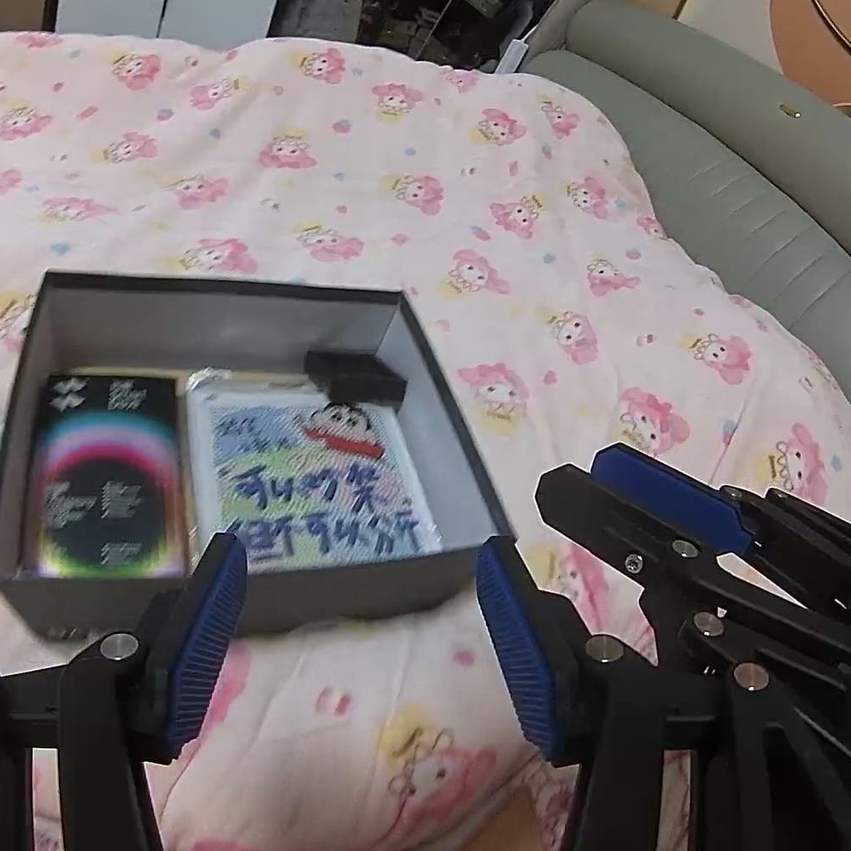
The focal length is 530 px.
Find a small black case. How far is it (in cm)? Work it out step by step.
Pixel: (356, 377)
Endpoints: (307, 375), (406, 381)
Apparent size = sqrt((406 - 307)^2 + (381 - 375)^2) = 99 px
Real size ≈ 8.4 cm
Depth = focal length * real size / apparent size = 530 * 8.4 / 99 = 45.0 cm
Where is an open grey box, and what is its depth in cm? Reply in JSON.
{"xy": [450, 411], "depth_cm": 37.4}
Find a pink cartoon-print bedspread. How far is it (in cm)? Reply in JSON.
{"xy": [275, 155], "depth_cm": 70.6}
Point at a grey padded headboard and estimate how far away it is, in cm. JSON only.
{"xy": [745, 197], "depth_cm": 65.8}
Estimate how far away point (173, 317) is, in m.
0.390
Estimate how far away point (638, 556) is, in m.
0.111
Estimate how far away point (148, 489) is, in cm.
32.0
